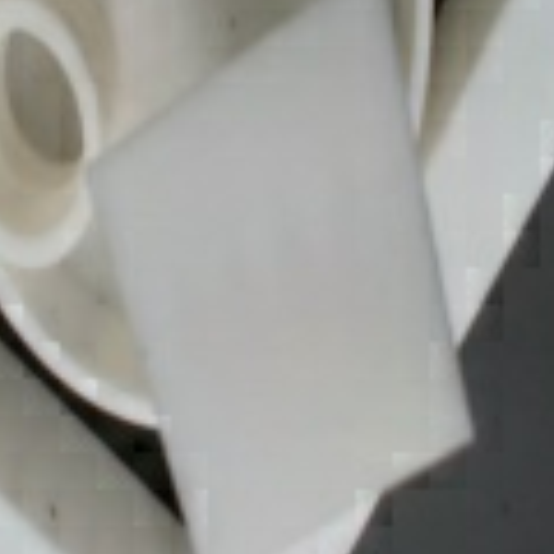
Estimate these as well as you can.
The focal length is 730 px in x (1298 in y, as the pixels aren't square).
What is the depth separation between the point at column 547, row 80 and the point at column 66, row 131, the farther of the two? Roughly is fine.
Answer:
roughly 3 cm
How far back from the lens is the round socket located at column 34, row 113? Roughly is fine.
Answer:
roughly 17 cm
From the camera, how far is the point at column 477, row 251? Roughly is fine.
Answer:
roughly 15 cm
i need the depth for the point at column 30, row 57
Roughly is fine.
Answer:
roughly 17 cm
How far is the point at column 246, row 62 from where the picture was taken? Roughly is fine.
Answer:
roughly 8 cm
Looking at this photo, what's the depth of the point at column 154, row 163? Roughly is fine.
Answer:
roughly 8 cm
